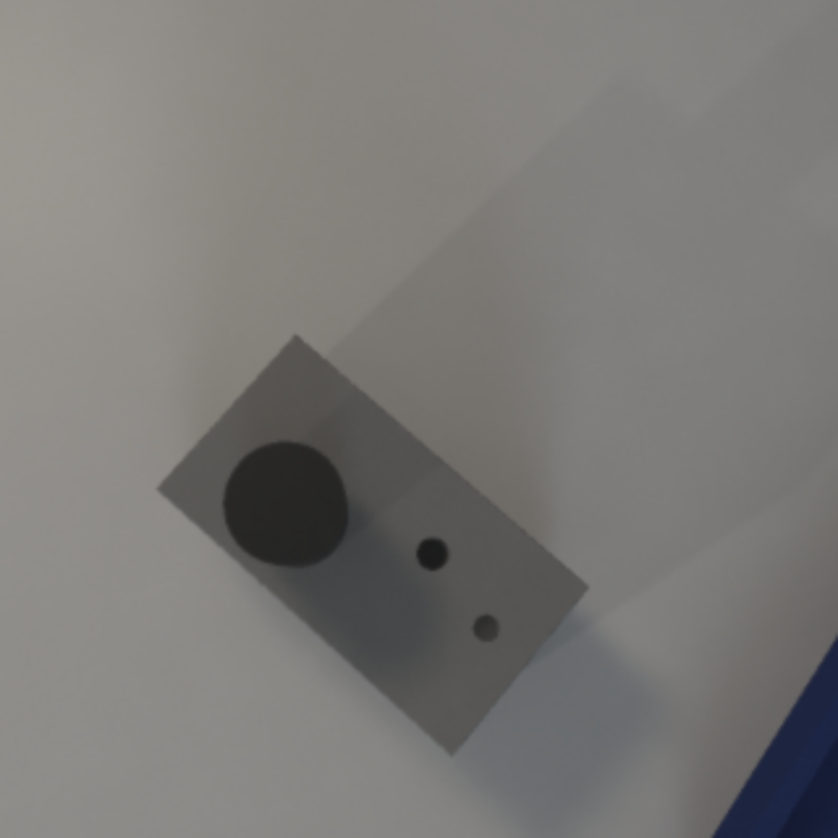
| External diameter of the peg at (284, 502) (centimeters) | 3 |
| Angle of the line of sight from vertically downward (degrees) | 8 |
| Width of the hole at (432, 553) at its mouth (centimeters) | 1 |
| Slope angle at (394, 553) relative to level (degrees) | 0 |
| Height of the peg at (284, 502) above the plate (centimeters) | 5 |
